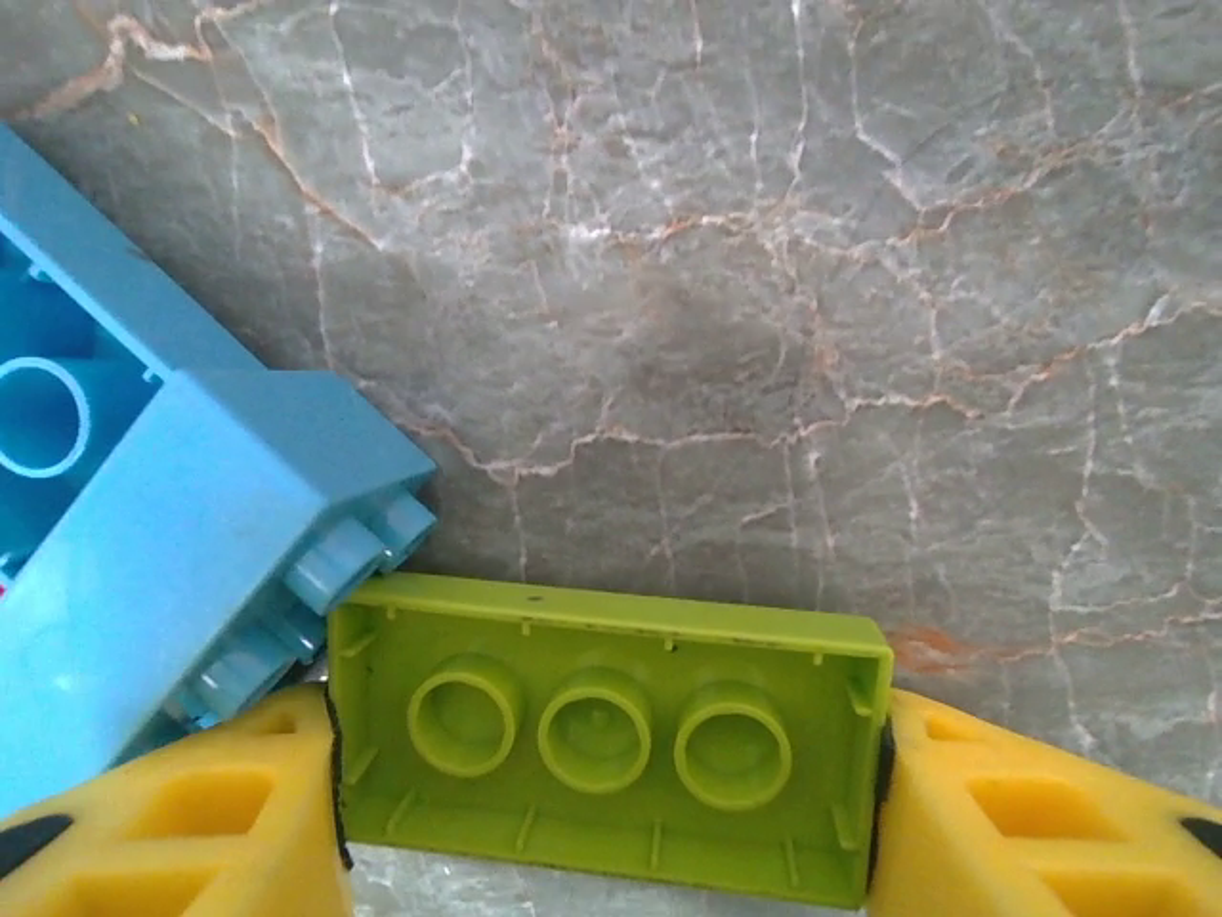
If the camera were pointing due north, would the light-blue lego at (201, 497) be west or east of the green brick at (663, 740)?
West

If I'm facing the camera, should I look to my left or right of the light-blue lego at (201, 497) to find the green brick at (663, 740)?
Left

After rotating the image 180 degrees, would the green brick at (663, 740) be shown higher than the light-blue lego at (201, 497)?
Yes

